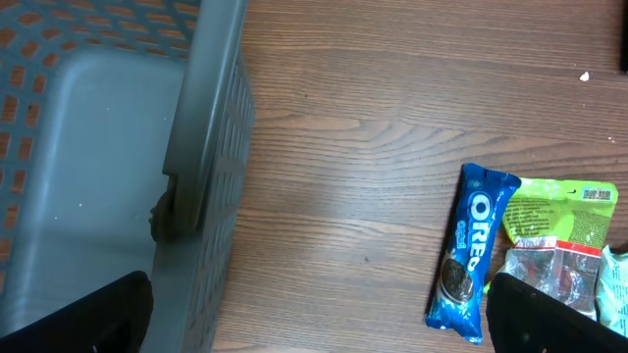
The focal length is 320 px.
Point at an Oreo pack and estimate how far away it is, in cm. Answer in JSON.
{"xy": [489, 186], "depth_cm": 36.4}
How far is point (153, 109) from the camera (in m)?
0.383
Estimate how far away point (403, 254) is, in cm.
39.1
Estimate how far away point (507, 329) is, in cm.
7.9
